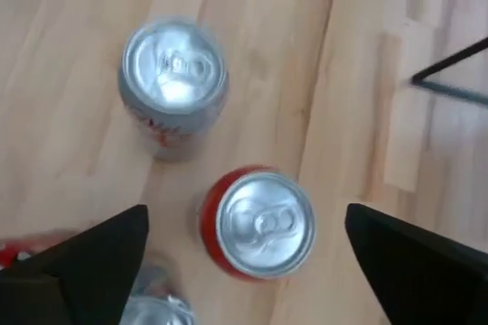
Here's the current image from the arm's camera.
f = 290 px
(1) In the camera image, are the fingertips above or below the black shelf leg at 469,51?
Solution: Below.
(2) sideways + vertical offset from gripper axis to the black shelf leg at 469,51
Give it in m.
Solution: Right 0.222 meters; up 0.059 meters.
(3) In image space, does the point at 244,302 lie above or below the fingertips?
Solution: Below.
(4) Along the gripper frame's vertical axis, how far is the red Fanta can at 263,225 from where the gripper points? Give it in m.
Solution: Down 0.022 meters.
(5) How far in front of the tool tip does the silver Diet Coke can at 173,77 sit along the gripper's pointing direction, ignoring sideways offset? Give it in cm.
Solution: Roughly 6.1 centimeters.
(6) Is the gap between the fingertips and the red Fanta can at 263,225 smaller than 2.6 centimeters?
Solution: No.
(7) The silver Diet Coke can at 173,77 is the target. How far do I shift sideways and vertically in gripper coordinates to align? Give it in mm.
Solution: Left 36 millimeters; up 45 millimeters.
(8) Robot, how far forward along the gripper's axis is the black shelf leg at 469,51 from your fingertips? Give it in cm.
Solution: Roughly 19.8 centimeters.
